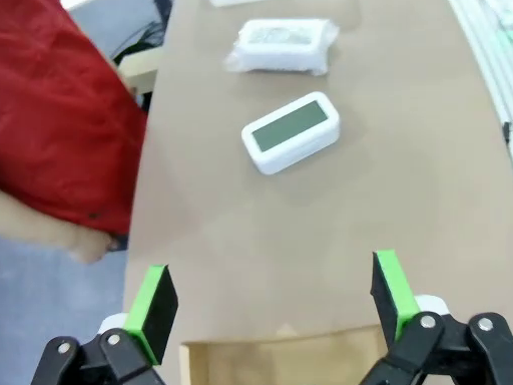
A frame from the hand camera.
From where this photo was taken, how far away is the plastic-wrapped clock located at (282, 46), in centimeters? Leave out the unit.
57.7
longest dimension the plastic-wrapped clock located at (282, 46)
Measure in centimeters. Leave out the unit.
16.2
